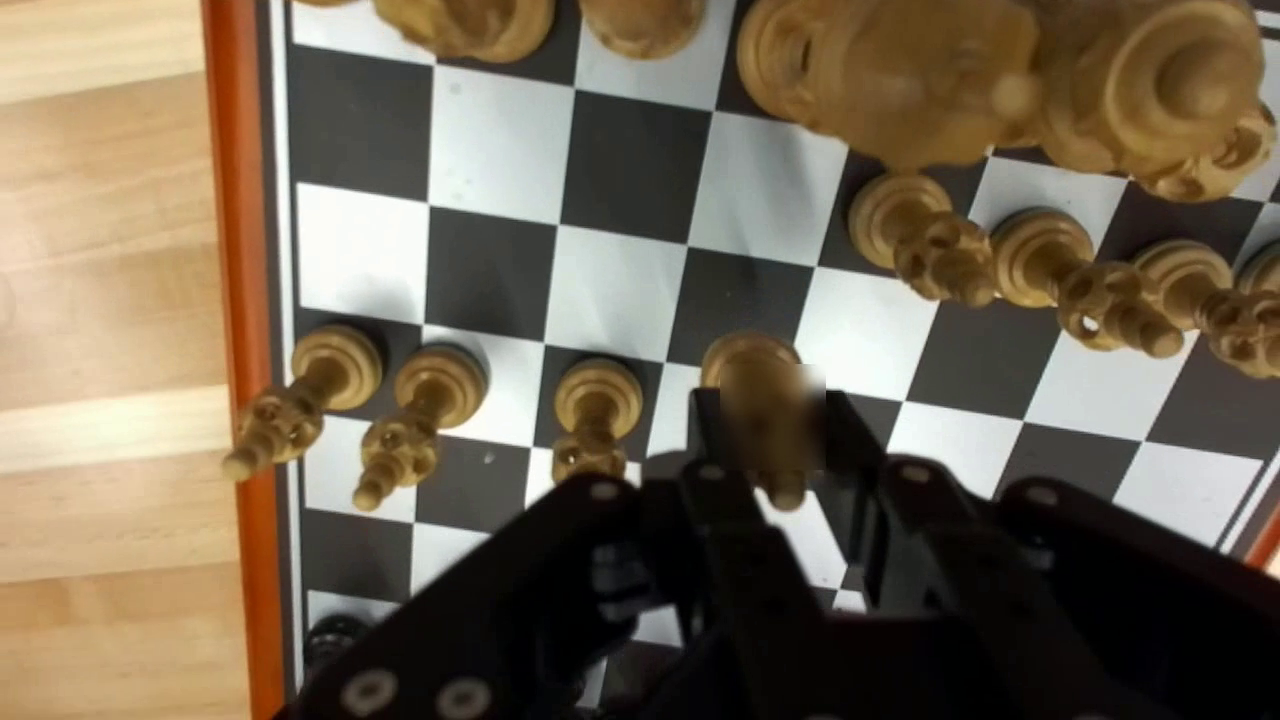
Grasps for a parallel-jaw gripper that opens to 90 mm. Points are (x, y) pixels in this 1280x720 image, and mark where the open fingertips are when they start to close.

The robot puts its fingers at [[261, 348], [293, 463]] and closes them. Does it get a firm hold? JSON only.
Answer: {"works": true}

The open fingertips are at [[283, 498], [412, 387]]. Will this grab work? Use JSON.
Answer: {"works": false, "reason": "slips"}

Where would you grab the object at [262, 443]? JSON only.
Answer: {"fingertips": [[241, 368], [359, 429]]}

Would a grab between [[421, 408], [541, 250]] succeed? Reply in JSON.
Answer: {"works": false, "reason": "finger_hits_object"}

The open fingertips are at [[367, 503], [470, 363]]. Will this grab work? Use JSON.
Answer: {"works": true}

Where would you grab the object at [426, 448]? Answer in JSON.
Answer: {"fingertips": [[338, 420], [479, 453]]}

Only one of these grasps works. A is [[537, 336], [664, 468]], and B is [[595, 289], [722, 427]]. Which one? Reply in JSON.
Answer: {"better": "A", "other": "misses"}

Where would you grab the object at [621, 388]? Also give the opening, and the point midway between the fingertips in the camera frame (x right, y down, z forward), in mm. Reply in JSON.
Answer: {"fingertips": [[529, 398], [658, 431]], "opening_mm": 41, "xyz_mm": [-15, 17, 229]}

